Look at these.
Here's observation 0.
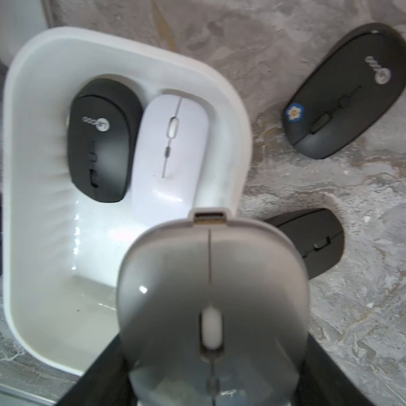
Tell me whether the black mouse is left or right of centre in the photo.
right
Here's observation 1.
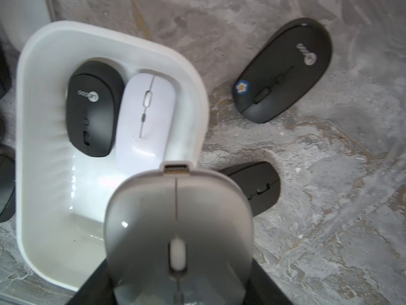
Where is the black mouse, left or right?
right
